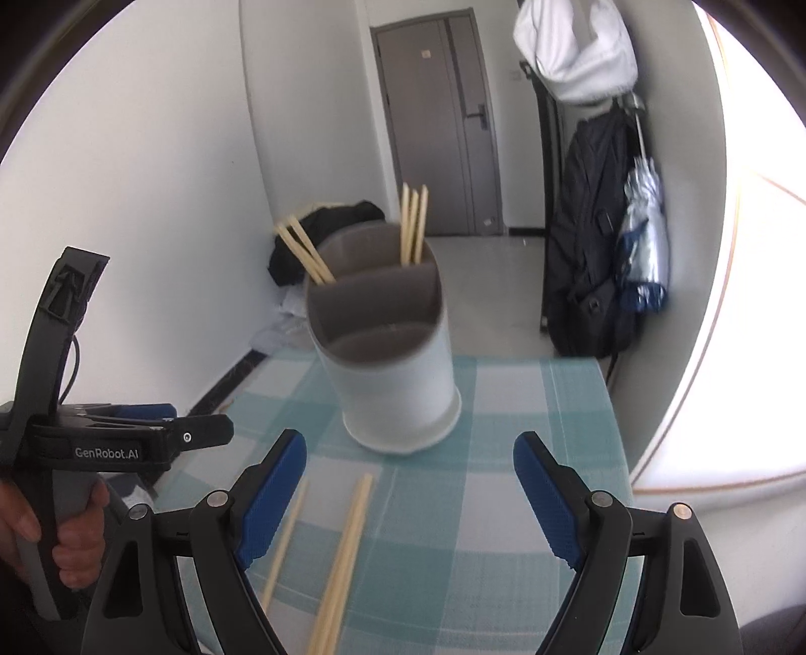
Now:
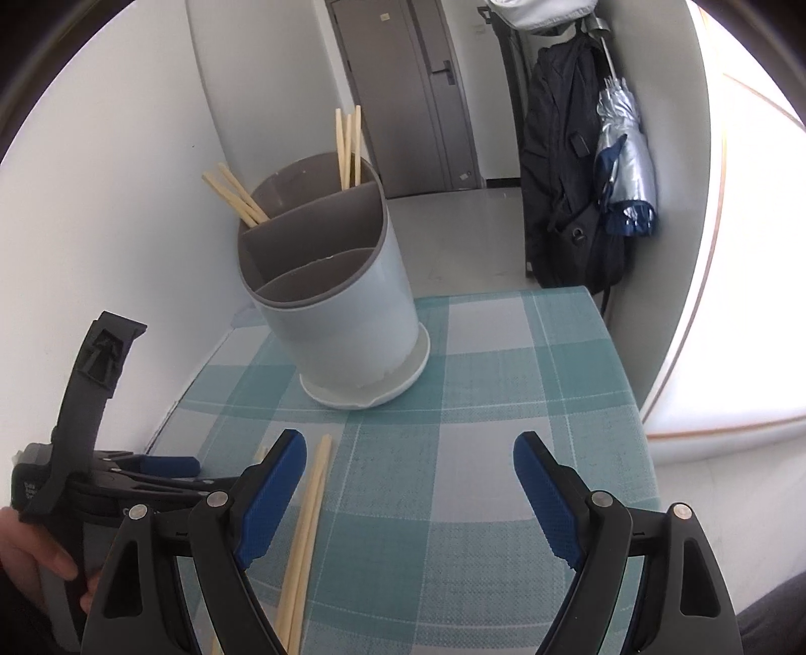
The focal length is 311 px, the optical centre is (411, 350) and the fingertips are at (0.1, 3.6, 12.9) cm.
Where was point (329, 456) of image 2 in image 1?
[370, 492]
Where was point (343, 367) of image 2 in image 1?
[391, 419]
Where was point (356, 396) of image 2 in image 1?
[396, 443]
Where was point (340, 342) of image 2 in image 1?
[393, 400]
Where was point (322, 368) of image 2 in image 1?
[371, 419]
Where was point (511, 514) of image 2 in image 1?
[521, 547]
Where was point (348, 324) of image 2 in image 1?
[403, 387]
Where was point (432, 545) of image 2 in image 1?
[456, 569]
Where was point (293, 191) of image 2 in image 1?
[357, 254]
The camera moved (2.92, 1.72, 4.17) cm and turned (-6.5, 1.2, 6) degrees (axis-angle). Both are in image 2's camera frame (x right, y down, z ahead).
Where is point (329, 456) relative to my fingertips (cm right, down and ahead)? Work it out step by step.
Same point in image 1: (370, 492)
Lens distortion: small
Corrected for the turn = (370, 492) rotated by (6.5, -1.2, -6) degrees = (378, 455)
Parallax in x = 378 - 329 = 49 px
Pixels from centre = 378 - 411 = -33 px
Depth = (focal length × move right - pixels from centre × move ahead) / parallax = (311 × 2.92 - (-33) × 4.17) / 49 = (908.12 - (-137.61)) / 49 = 1045.73 / 49 = 21.3 cm
Right of the camera ≈ -6.0 cm
Down from the camera ≈ 7.8 cm
Offset = (right, down, depth) - fingertips = (-6.0, 7.8, 21.3) - (0.1, 3.6, 12.9) = (-6.1, 4.2, 8.4) cm
Between the fingers? no
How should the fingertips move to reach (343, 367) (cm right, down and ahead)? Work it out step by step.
Same point in image 1: (391, 419)
Lens distortion: small
Corrected for the turn = (391, 419) rotated by (6.5, -1.2, -6) degrees = (390, 385)
Parallax in x = 390 - 343 = 47 px
Pixels from centre = 390 - 411 = -21 px
Depth = (focal length × move right - pixels from centre × move ahead) / parallax = (311 × 2.92 - (-21) × 4.17) / 47 = (908.12 - (-87.57)) / 47 = 995.69 / 47 = 21.2 cm
Right of the camera = (x - centre x) × depth / focal length = (343 - 411) × 21.2 / 311 = -4.6 cm
Down from the camera = (y - centre y) × depth / focal length = (367 - 350) × 21.2 / 311 = 1.2 cm
Offset = (right, down, depth) - fingertips = (-4.6, 1.2, 21.2) - (0.1, 3.6, 12.9) = (-4.7, -2.4, 8.3) cm
Between the fingers? no
